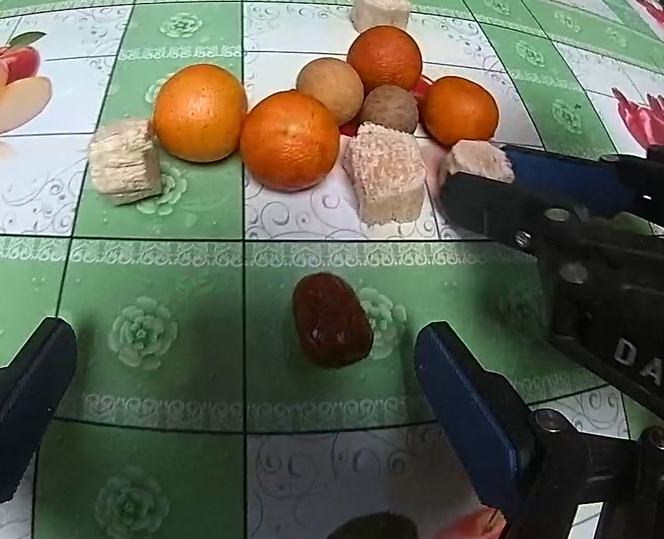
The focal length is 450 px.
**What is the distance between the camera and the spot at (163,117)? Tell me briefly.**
From where the picture was taken, the spot at (163,117) is about 5.1 inches away.

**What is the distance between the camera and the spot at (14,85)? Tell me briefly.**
From where the picture was taken, the spot at (14,85) is about 6.0 inches away.

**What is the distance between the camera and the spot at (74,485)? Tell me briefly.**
From where the picture was taken, the spot at (74,485) is about 3.9 inches away.

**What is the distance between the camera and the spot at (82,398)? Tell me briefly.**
From where the picture was taken, the spot at (82,398) is about 4.3 inches away.

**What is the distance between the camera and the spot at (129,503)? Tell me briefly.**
From where the picture was taken, the spot at (129,503) is about 3.9 inches away.

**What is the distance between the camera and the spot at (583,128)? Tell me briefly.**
From where the picture was taken, the spot at (583,128) is about 8.0 inches away.

